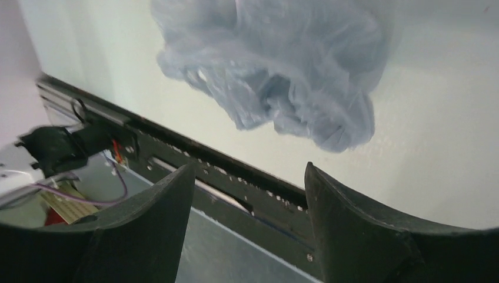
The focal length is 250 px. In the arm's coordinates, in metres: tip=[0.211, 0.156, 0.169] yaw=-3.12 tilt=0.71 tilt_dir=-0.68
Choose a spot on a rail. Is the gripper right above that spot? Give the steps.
Rail: at (223, 171)
Where the gripper would land: (331, 102)
Gap right in the image ≈ -0.153 m
Gap up in the image ≈ -0.142 m
Image right, in the arm's axes = (cos(yaw), sin(yaw)) = (cos(-3.12), sin(-3.12)) = (-1.000, -0.022)
Image up, in the arm's axes = (-sin(yaw), cos(yaw)) = (0.022, -1.000)
Move = gap right × image right + gap up × image up = -0.153 × (-1.000, -0.022) + (-0.142) × (0.022, -1.000) = (0.150, 0.145) m
New position = tip + move = (0.211, 0.156) + (0.150, 0.145) = (0.361, 0.301) m
Length of the move = √(0.150² + 0.145²) = 0.209 m
Lined up (within 0.02 m)? 0.209 ≥ 0.02, so no
